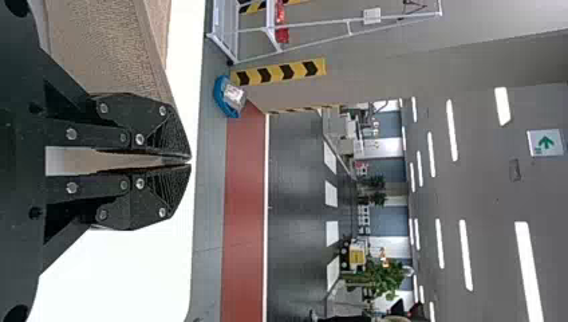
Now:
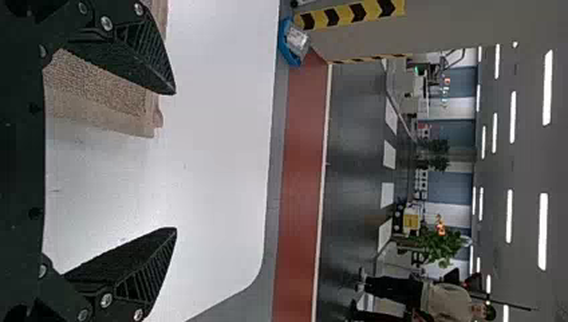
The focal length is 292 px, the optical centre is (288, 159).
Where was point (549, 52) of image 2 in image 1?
[449, 101]
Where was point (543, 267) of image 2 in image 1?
[470, 288]
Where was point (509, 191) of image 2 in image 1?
[437, 220]
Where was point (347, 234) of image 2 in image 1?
[294, 276]
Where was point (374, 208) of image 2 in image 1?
[320, 248]
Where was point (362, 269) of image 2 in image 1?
[312, 311]
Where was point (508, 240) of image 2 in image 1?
[441, 266]
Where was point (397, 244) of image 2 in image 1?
[346, 282]
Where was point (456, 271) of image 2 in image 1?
[400, 302]
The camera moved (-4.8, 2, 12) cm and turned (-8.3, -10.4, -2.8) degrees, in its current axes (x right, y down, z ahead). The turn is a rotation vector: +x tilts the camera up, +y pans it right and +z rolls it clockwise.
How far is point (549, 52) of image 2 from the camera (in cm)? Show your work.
Match in image 1: (449, 101)
Lens distortion: small
Corrected for the turn = (449, 101) rotated by (8.3, 10.4, 2.8) degrees = (540, 55)
Disparity in x = 540 - 549 = -9 px, too small to triangulate
Estimated depth ≈ 482.5 cm
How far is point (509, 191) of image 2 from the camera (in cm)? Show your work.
Match in image 1: (437, 220)
Lens distortion: small
Corrected for the turn = (437, 220) rotated by (8.3, 10.4, 2.8) degrees = (504, 191)
Disparity in x = 504 - 509 = -5 px, too small to triangulate
Estimated depth ≈ 677.7 cm
